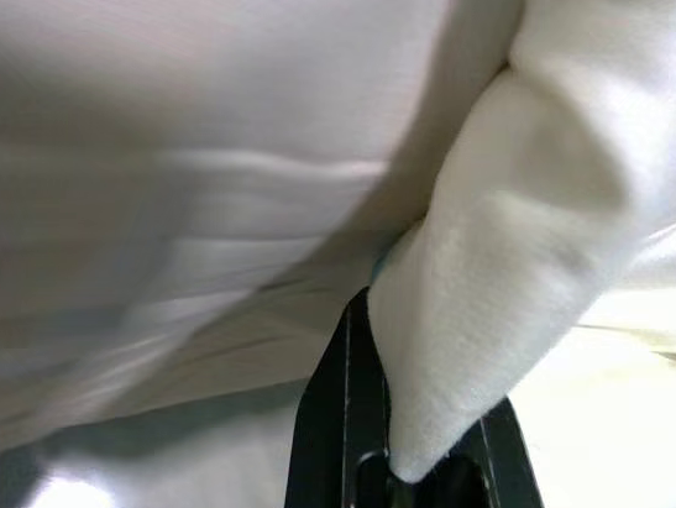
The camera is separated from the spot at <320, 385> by 7.2cm.
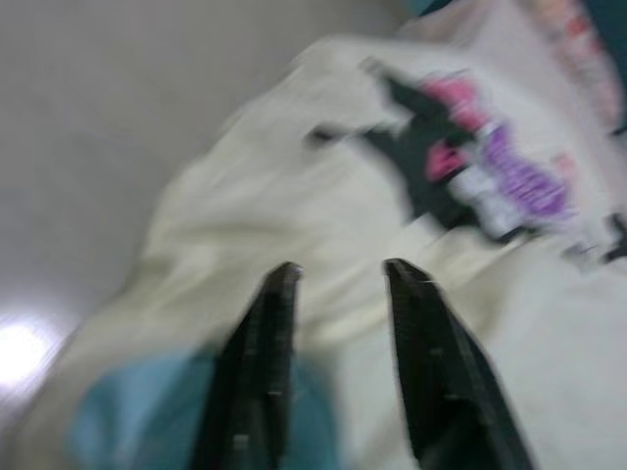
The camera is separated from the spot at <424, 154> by 29.4cm.
